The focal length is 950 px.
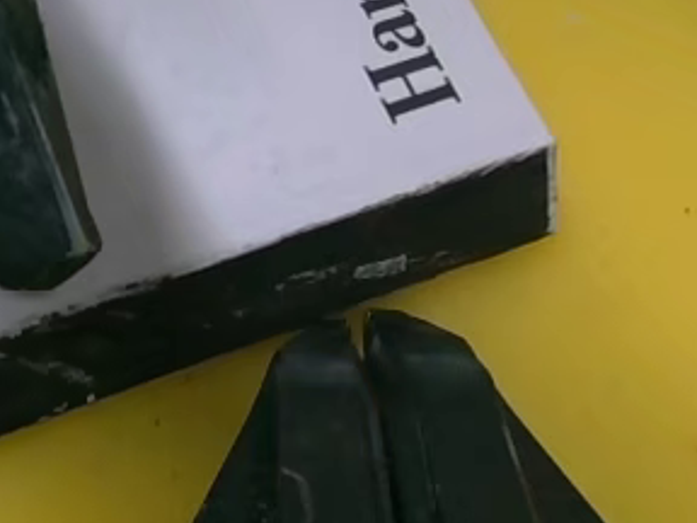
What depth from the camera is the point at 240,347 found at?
102mm

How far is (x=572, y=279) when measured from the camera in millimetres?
108

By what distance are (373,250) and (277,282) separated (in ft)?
0.035

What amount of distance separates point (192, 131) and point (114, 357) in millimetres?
24

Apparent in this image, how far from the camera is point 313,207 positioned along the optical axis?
0.308 feet

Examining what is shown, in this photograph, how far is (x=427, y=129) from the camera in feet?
0.324

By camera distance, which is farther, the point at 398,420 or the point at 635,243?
the point at 635,243

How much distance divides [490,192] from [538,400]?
23mm

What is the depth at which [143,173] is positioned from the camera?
0.306ft

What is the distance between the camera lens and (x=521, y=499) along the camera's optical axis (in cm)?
6.8

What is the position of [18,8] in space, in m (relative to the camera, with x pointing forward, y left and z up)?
(0.066, 0.024, 0.018)

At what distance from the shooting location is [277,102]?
9.8cm

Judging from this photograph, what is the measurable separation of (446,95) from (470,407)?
37 mm

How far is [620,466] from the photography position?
0.100m

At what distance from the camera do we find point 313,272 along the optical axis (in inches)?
3.89

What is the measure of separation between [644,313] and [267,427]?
0.049 m

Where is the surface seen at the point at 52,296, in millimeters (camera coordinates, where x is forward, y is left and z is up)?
(89, 29, -4)

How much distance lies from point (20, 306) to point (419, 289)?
0.142 feet

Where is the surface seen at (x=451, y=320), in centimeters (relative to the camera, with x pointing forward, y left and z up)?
(10.5, -1.1, -0.7)

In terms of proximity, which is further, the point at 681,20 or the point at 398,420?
the point at 681,20

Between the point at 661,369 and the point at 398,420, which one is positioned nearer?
the point at 398,420
